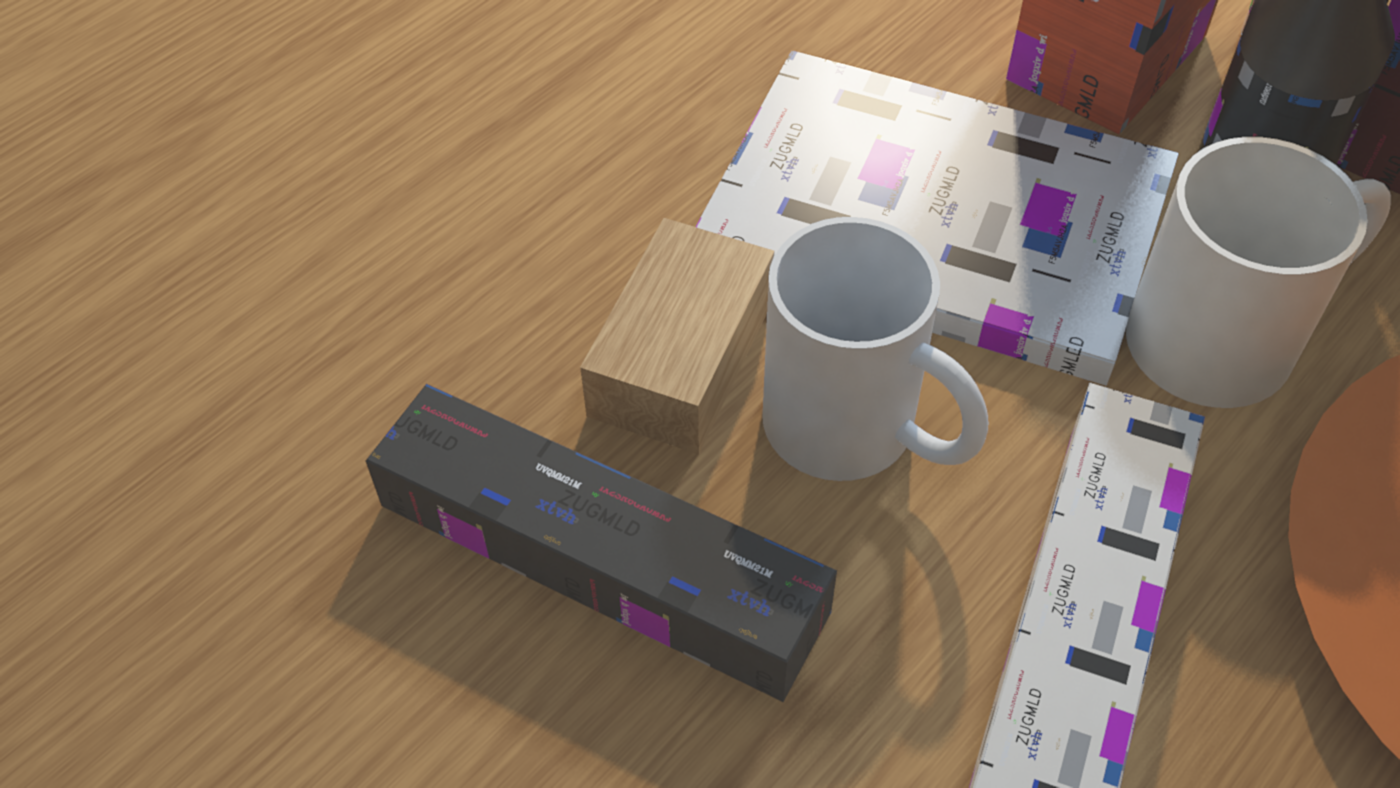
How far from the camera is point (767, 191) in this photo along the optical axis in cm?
70.4

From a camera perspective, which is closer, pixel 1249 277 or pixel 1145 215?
pixel 1249 277

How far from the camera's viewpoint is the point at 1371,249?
0.702 m

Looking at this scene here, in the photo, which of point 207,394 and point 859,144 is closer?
point 207,394

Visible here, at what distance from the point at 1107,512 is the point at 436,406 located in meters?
0.274

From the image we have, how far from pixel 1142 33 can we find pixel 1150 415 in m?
0.207

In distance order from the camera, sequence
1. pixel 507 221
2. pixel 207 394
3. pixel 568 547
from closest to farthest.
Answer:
pixel 568 547 → pixel 207 394 → pixel 507 221

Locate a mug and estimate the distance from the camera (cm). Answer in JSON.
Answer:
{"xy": [850, 384], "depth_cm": 57.1}

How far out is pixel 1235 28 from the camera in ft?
2.608

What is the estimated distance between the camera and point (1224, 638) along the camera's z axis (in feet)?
1.916

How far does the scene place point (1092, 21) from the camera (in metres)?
0.711

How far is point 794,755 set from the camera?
557mm

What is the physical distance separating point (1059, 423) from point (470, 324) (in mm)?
271

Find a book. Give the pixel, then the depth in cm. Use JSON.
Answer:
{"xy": [969, 194], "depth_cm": 70.2}

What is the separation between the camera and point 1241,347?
614mm

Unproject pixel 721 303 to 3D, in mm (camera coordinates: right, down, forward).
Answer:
(9, -40, 639)

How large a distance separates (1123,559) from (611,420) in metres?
0.224

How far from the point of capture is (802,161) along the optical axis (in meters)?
0.715

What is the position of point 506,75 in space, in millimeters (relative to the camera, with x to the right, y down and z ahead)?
(-103, -169, 778)
